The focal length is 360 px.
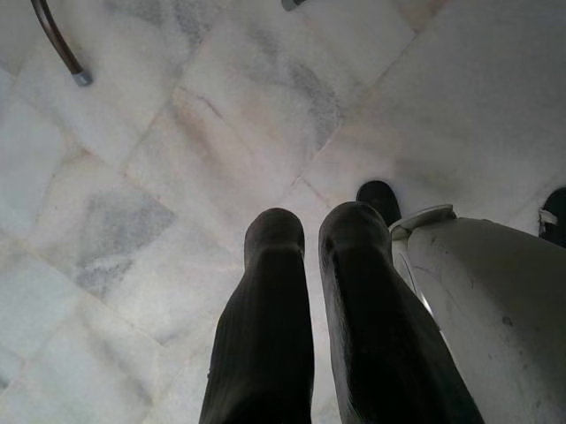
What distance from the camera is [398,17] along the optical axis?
0.570 meters

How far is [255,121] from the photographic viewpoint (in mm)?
620

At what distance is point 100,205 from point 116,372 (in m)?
0.342

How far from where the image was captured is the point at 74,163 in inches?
26.66

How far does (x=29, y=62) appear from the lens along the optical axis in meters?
0.662

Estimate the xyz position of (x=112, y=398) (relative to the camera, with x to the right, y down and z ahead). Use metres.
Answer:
(-0.357, 0.387, 0.743)

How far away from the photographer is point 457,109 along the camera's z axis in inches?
22.55

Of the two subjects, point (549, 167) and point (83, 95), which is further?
point (83, 95)

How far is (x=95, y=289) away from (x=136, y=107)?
36.3 cm

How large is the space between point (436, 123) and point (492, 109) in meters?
0.086

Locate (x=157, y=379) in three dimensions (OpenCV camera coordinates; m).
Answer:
(-0.256, 0.336, 0.722)

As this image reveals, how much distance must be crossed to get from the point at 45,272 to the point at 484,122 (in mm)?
851

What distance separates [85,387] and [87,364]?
2.09 inches

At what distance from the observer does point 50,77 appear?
0.660m

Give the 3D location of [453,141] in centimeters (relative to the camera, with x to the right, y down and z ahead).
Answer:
(26.8, -11.2, 57.9)

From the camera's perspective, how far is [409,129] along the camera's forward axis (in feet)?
1.923

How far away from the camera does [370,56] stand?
0.582 meters

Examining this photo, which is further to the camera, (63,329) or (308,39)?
(63,329)

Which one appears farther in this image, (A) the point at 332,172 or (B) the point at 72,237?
(B) the point at 72,237

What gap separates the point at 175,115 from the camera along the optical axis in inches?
25.12

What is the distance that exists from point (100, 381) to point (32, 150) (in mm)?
479
